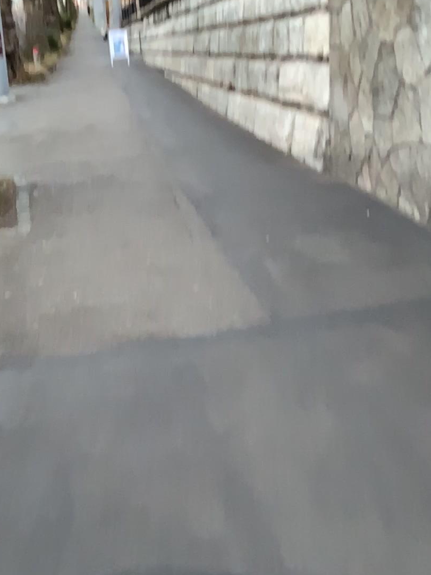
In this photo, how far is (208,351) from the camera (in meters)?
3.91

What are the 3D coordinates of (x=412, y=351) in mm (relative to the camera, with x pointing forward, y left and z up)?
(3715, -855, -277)

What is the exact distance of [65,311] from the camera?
15.0ft

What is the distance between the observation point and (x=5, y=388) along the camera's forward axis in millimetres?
3673

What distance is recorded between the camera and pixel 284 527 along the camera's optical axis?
8.36ft

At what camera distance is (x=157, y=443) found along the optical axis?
122 inches

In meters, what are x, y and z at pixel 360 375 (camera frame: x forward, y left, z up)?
(3.52, -0.60, -0.36)

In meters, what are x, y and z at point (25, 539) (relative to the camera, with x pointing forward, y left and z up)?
(2.57, 0.58, -0.76)

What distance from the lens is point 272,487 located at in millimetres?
2755

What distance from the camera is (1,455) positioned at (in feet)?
10.1

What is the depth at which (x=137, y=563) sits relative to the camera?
2.43 meters

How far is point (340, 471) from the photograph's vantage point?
9.24ft
